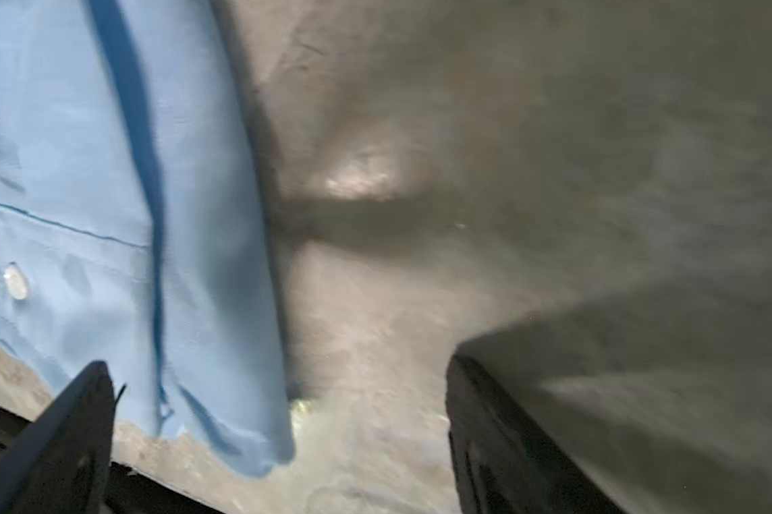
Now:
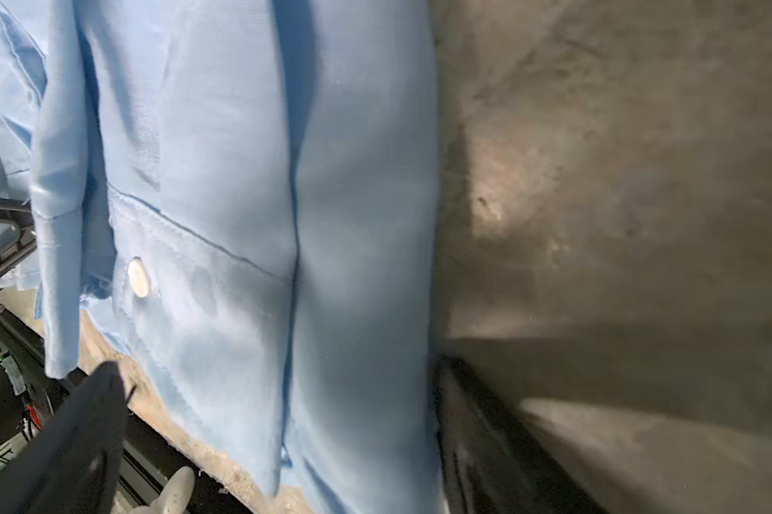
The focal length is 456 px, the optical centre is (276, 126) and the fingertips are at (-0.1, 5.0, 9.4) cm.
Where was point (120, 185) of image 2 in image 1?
out of view
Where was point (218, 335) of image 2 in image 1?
[95, 311]
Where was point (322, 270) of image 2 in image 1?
[175, 230]
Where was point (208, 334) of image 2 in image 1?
[86, 313]
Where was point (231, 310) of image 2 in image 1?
[103, 286]
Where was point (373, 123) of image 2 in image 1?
[192, 107]
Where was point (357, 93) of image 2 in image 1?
[174, 84]
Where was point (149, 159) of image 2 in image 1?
[11, 166]
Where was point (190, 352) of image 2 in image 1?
[72, 334]
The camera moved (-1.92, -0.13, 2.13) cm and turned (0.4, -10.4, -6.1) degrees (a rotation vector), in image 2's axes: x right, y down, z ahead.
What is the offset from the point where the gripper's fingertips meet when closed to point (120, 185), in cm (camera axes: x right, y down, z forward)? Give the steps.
Same point in image 1: out of view, so can't triangulate
Depth ≈ 13.9 cm
Right of the camera = (x − centre x) × depth ÷ focal length = (120 − 276) × 13.9 ÷ 456 = -4.8 cm
Down from the camera = (y − centre y) × depth ÷ focal length = (185 − 126) × 13.9 ÷ 456 = 1.8 cm
Offset = (right, down, depth) − fingertips = (-4.8, 1.8, 13.9) − (-0.1, 5.0, 9.4) = (-4.7, -3.2, 4.5) cm
Between the fingers? no
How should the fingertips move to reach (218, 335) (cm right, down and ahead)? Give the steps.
Same point in image 1: (95, 311)
Lens distortion: small
With the camera's turn undone = (95, 311) rotated by (-0.4, 10.4, 6.1) degrees = (167, 289)
Shift in x = 167 − 218 = -51 px
Pixels from centre = 167 − 276 = -109 px
Depth = (focal length × move right − pixels from centre × move ahead) ÷ shift = (456 × (-1.92) − (-109) × 2.13) ÷ (-51) = (-875.52 − (-232.17)) ÷ (-51) = -643.35 ÷ (-51) = 12.6 cm
Right of the camera ≈ -1.6 cm
Down from the camera ≈ 5.4 cm
Offset = (right, down, depth) − fingertips = (-1.6, 5.4, 12.6) − (-0.1, 5.0, 9.4) = (-1.5, 0.4, 3.2) cm
Between the fingers? no
